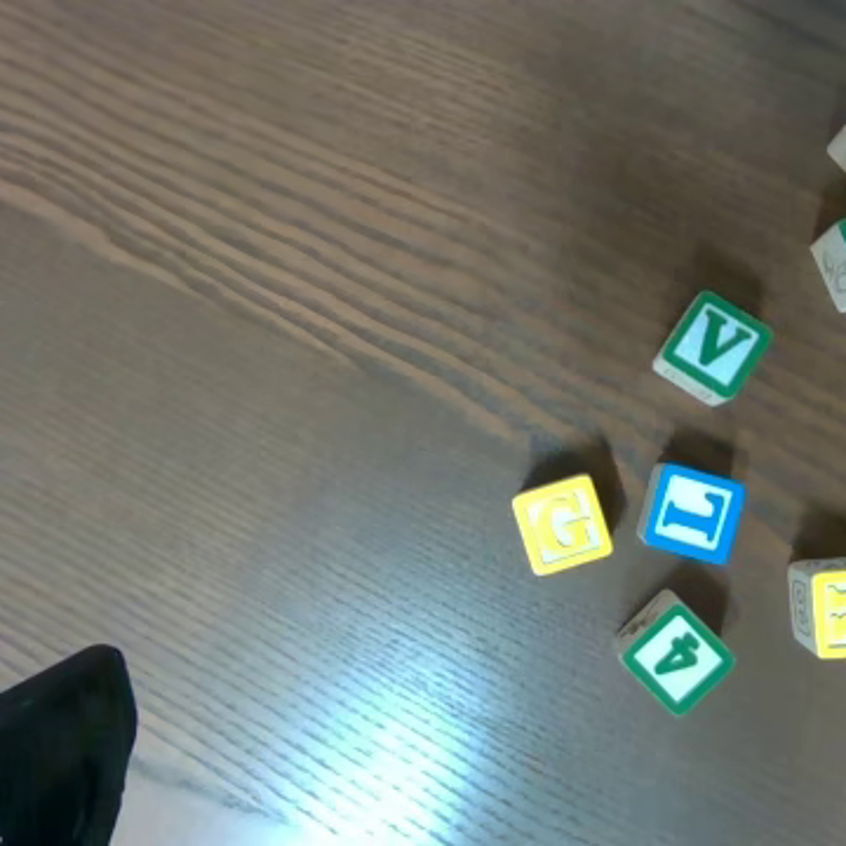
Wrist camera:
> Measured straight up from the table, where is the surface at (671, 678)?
approx. 3.0 cm
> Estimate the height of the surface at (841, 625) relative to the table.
approx. 3.0 cm
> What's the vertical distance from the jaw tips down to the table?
approx. 21.2 cm
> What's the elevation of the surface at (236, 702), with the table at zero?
approx. 0.0 cm
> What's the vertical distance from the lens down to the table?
approx. 30.8 cm
